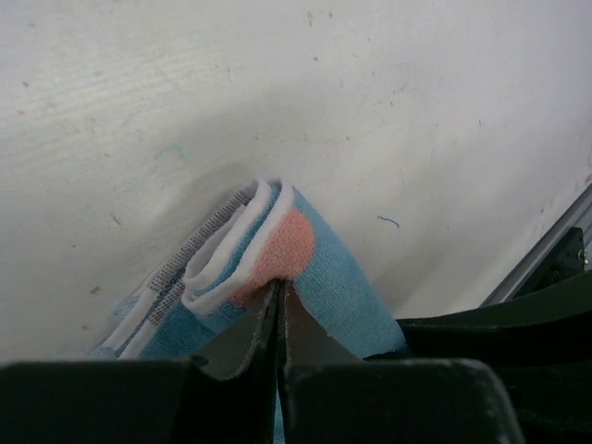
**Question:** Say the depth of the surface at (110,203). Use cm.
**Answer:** It's about 14.7 cm away.

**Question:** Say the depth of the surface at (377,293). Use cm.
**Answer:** It's about 25.1 cm away.

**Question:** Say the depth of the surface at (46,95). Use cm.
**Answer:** It's about 13.1 cm away.

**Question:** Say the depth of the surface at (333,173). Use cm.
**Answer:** It's about 21.5 cm away.

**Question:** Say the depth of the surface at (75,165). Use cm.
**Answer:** It's about 13.8 cm away.

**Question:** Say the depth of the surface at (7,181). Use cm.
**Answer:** It's about 12.7 cm away.

